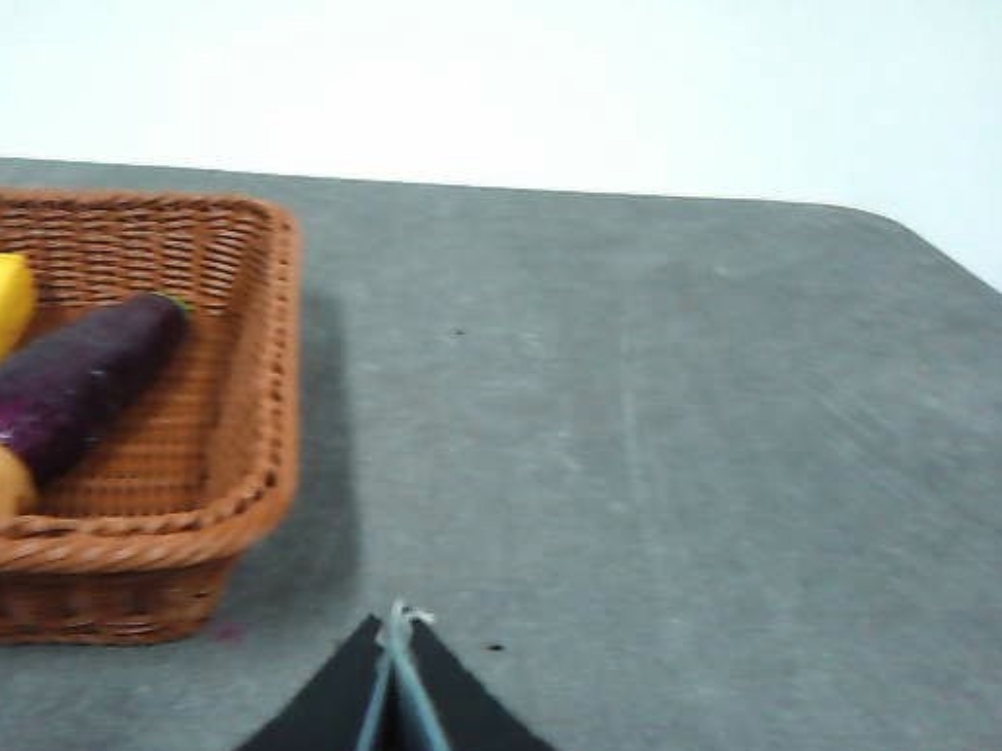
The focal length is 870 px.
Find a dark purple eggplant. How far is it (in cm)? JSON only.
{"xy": [43, 403], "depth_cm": 31.0}
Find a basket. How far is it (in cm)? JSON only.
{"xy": [135, 539], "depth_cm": 23.1}
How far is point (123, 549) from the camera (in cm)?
22.9
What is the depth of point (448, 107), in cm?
67.8
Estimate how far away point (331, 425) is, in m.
0.399
